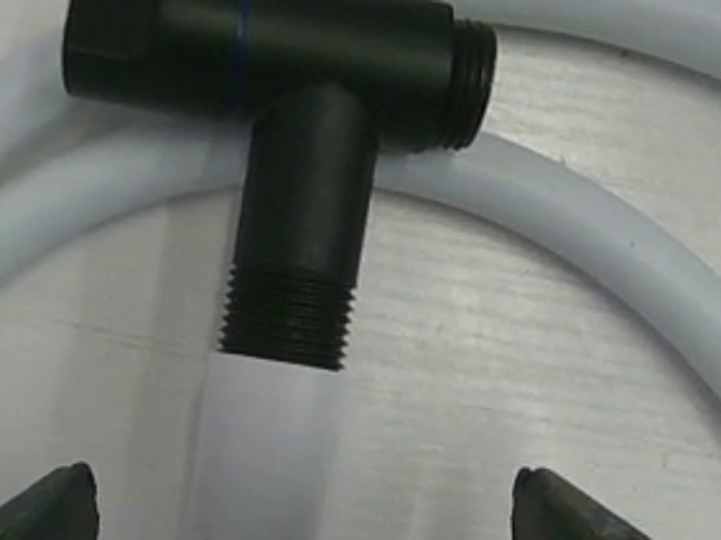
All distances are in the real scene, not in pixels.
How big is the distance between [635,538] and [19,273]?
0.12 meters

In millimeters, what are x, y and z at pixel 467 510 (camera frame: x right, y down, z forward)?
(20, 44, 181)

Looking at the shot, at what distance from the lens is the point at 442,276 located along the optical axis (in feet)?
0.61

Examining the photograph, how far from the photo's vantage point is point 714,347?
181 mm

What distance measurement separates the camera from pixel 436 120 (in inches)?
6.46

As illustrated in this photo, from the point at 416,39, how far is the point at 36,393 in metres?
0.09

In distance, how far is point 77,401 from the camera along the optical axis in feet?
0.59

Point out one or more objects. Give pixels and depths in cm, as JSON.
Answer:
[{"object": "black T-shaped connector", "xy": [271, 44], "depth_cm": 15.8}]

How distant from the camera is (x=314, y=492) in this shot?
16.1 centimetres

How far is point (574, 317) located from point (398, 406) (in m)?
0.04

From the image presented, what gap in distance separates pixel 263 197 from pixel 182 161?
3.0 centimetres

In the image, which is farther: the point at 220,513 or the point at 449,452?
the point at 449,452

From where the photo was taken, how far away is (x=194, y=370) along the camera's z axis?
18.1 centimetres

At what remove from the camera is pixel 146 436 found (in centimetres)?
18.0

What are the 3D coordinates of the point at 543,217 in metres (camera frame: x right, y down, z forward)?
(0.032, -0.009, 0.179)

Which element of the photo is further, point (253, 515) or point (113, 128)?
point (113, 128)

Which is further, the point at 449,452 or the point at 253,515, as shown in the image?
the point at 449,452

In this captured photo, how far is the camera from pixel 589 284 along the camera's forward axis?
7.35 inches
